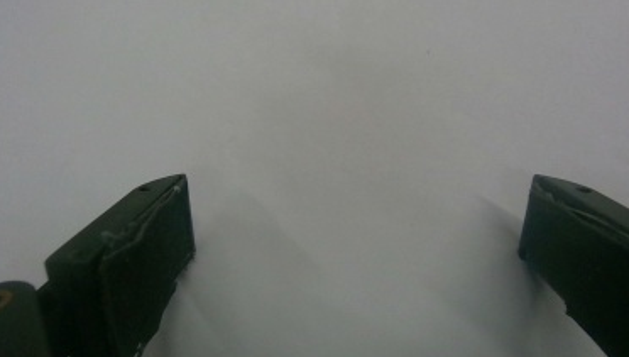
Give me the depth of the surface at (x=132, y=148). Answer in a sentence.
The depth is 4.9 in.

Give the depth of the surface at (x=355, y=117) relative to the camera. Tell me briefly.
Roughly 5.0 in.

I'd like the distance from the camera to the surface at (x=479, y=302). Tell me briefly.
Estimated at 4.0 in.

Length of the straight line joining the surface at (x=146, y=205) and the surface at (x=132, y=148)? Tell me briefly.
Just about 2.2 in.

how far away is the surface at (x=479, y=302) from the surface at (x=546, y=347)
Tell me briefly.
Looks like 0.8 in.

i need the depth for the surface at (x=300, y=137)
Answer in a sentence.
The depth is 4.9 in.

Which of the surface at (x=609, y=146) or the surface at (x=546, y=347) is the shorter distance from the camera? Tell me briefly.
Going with the surface at (x=546, y=347).

